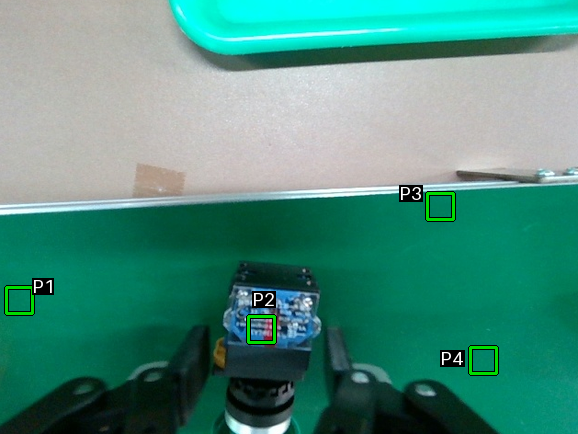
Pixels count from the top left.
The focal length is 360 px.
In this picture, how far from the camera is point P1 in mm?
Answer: 155
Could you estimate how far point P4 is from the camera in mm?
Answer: 172
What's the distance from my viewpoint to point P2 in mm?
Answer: 120
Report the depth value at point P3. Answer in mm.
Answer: 156
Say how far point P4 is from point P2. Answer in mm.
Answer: 122
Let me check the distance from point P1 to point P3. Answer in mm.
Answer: 189
